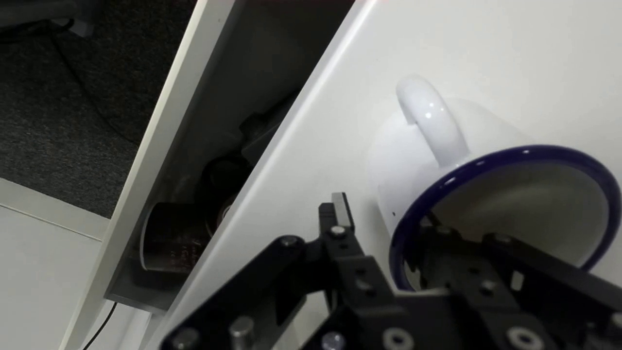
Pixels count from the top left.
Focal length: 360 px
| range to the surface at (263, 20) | 347 mm |
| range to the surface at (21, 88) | 1072 mm |
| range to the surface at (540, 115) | 206 mm |
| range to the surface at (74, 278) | 1099 mm |
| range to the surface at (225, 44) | 351 mm |
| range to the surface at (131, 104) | 1114 mm |
